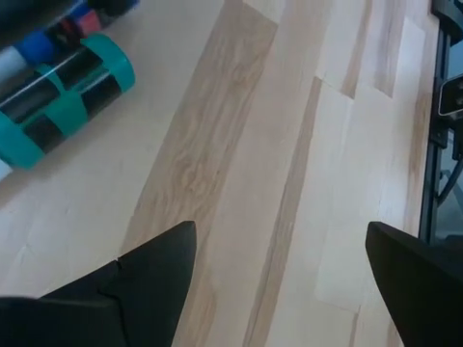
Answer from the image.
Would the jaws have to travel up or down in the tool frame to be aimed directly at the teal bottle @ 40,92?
up
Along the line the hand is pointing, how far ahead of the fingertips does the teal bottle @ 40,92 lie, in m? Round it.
approx. 0.05 m
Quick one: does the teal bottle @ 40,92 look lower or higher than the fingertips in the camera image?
higher
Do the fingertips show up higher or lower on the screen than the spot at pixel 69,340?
higher
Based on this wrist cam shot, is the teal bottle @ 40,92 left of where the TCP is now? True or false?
true
